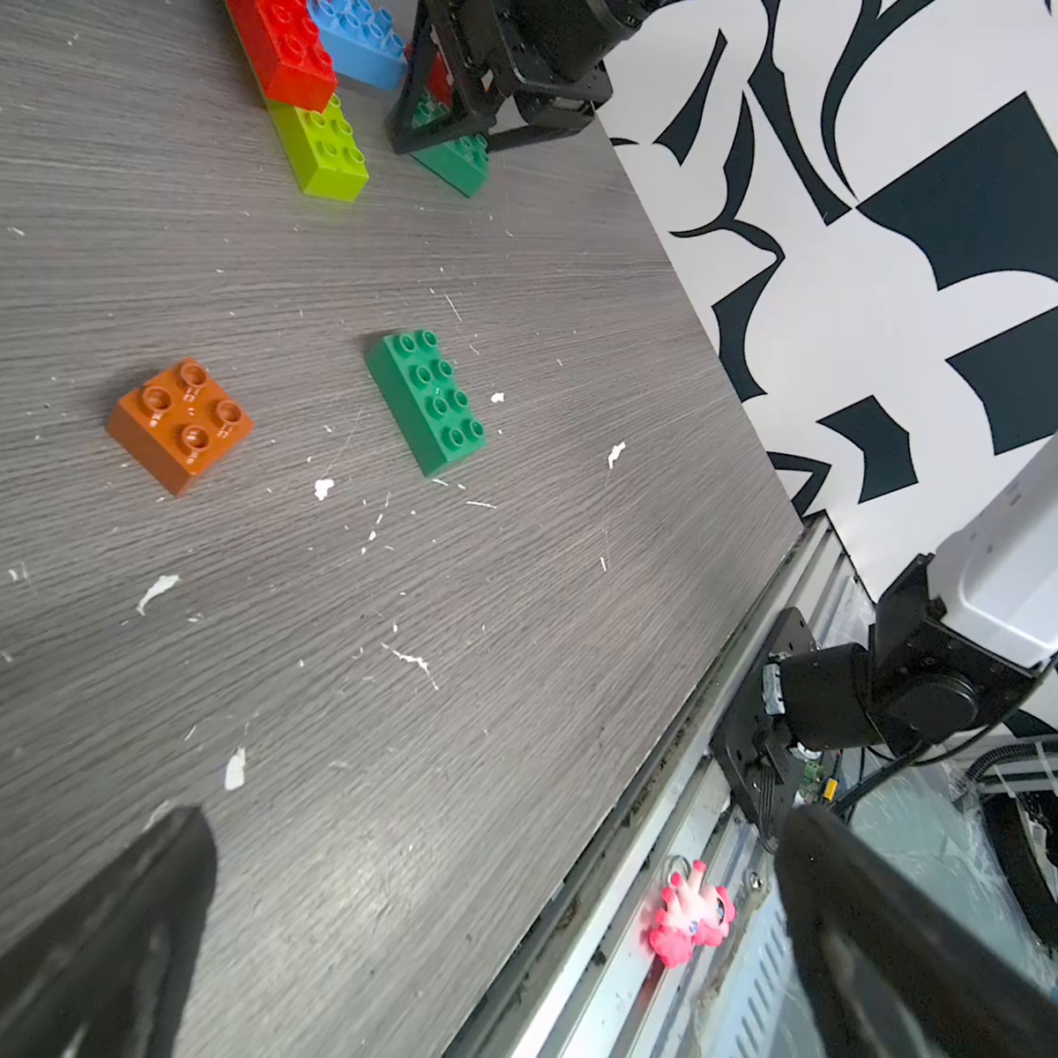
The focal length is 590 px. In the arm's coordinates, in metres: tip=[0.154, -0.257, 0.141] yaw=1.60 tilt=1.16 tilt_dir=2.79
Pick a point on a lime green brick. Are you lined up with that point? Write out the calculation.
Lime green brick: at (324, 156)
Spot straight below the gripper: (208, 867)
Offset right in the image ≈ -0.023 m, ignoring height (the point only appears right of the landing spot because of the viewpoint)
Offset up in the image ≈ 0.288 m
Image right, in the arm's axes = (cos(yaw), sin(yaw)) = (cos(1.60), sin(1.60)) = (-0.029, 1.000)
Image up, in the arm's axes = (-sin(yaw), cos(yaw)) = (-1.000, -0.029)
Move = offset right × image right + offset up × image up = -0.023 × (-0.029, 1.000) + 0.288 × (-1.000, -0.029) = (-0.287, -0.031) m
Target = tip + move = (0.154, -0.257) + (-0.287, -0.031) = (-0.133, -0.288) m
Length of the move = √((-0.287)² + (-0.031)²) = 0.289 m
Lined up (within 0.02 m)? 0.289 ≥ 0.02, so no
